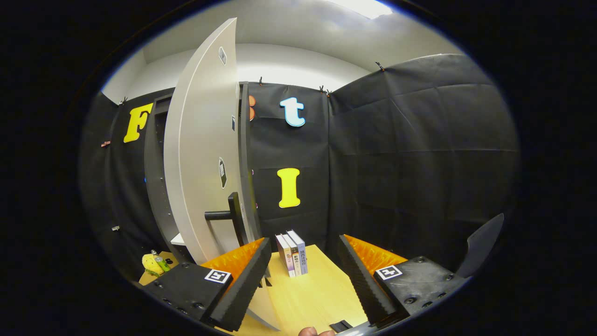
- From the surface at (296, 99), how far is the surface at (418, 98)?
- 91.1 centimetres
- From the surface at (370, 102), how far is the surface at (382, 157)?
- 45.6 centimetres
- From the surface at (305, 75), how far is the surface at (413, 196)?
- 145.9 centimetres
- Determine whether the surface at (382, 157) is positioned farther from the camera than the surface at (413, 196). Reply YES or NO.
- YES
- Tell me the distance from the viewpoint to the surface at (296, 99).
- 110.7 centimetres
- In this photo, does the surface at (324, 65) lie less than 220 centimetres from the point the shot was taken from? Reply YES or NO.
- YES
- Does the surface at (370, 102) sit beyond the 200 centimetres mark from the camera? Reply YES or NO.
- NO
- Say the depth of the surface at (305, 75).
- 118.4 centimetres
